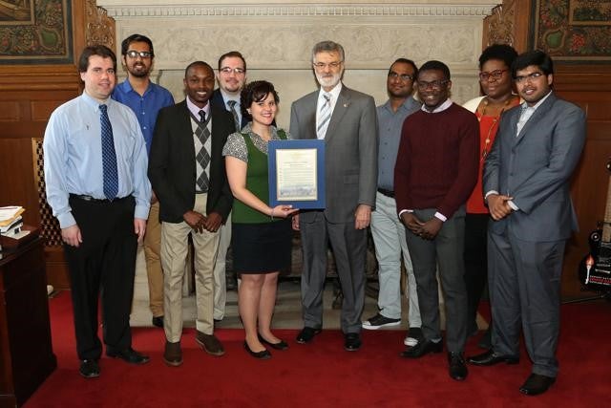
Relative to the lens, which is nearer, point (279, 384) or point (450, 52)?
point (279, 384)

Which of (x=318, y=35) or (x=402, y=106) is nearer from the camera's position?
(x=402, y=106)

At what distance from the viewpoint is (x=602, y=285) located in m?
4.45

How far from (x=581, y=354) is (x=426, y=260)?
1.24 m

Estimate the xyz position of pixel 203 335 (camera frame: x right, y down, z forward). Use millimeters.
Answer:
(-639, 828, 3670)

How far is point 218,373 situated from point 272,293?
568 millimetres

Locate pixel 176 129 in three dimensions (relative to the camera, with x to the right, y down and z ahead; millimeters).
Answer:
(-736, -424, 3322)

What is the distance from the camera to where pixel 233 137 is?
3.29 m

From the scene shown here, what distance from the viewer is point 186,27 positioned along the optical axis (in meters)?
4.60

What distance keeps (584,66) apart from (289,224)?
2851mm

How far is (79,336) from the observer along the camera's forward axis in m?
3.29

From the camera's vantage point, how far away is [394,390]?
315cm

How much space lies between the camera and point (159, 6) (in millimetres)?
4512

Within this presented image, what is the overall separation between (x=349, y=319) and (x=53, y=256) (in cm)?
282

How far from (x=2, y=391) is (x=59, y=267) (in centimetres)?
224

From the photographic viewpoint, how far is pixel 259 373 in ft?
11.0

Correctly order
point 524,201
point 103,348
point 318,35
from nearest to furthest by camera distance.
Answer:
point 524,201, point 103,348, point 318,35

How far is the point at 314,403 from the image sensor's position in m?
3.01

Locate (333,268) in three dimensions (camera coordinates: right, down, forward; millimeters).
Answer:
(238, 541, 4941)

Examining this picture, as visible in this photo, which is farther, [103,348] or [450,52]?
[450,52]

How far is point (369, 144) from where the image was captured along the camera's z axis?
3.49 metres

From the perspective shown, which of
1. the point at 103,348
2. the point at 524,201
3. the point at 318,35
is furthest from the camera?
the point at 318,35

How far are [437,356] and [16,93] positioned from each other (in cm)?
387
